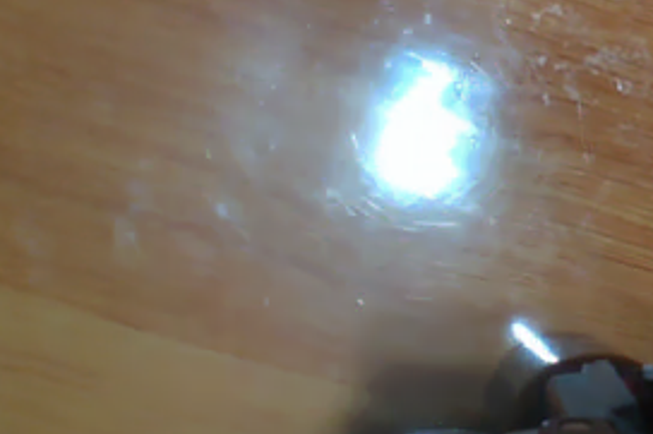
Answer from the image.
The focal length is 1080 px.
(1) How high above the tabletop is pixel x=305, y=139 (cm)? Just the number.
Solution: 0.0
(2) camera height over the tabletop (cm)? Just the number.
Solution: 37.1
